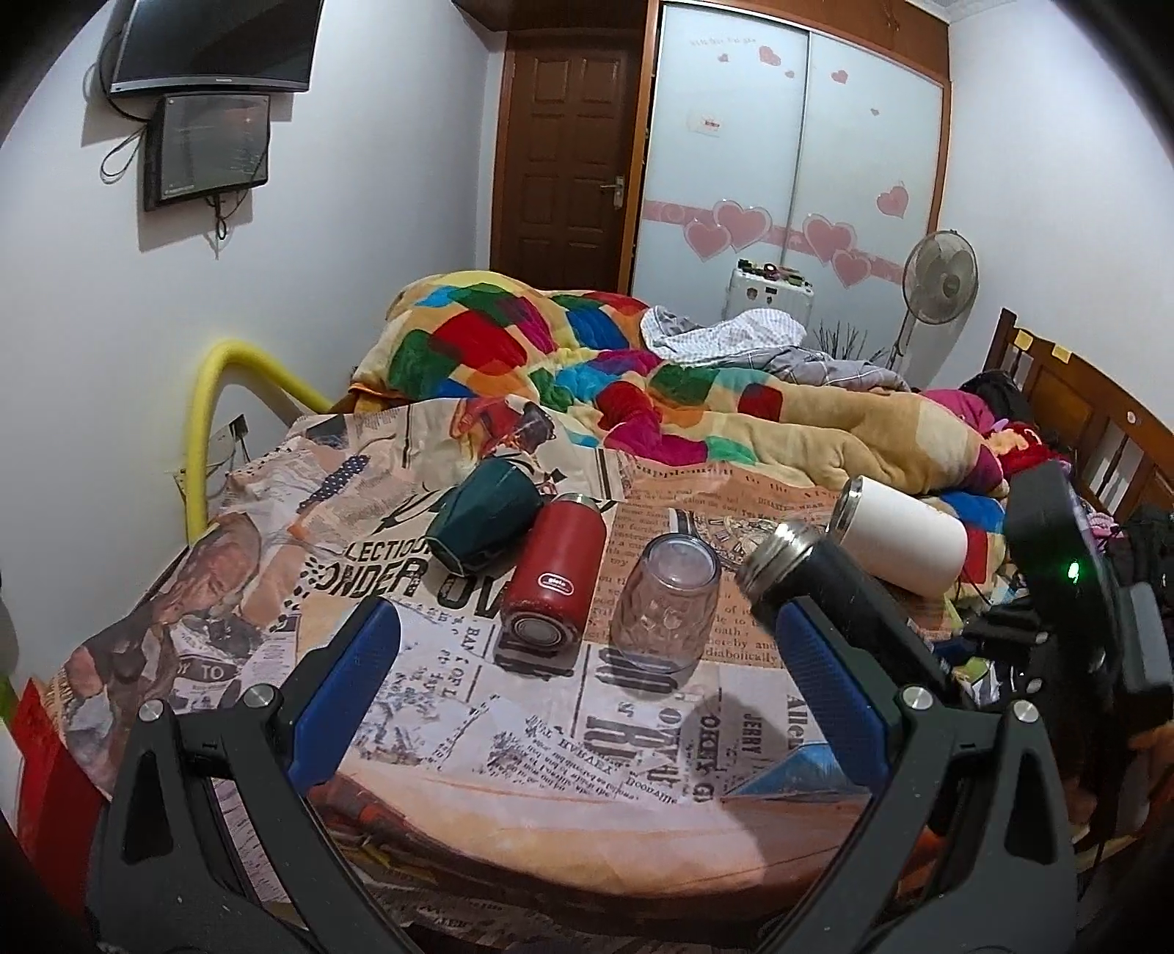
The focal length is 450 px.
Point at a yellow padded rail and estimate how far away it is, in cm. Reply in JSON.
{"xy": [213, 370], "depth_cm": 87.2}
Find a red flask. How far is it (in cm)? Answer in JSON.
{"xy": [555, 579], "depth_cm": 29.3}
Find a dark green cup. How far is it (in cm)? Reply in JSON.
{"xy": [481, 525], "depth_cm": 33.9}
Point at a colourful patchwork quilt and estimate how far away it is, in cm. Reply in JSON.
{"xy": [660, 382], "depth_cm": 85.6}
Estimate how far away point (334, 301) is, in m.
1.419
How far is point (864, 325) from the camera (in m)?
1.895
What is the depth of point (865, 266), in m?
1.745
